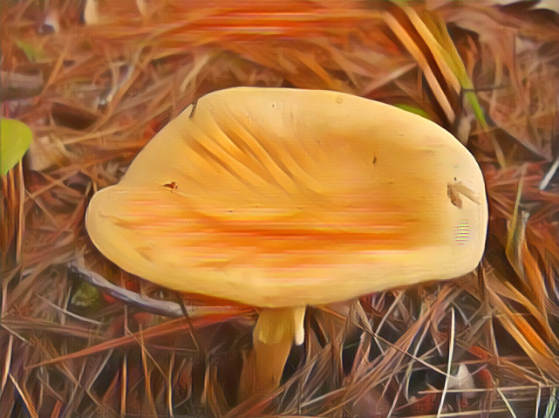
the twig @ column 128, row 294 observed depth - 0.169 m
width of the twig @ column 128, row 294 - 0.003 m
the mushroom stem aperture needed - 0.010 m
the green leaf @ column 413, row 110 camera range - 0.172 m
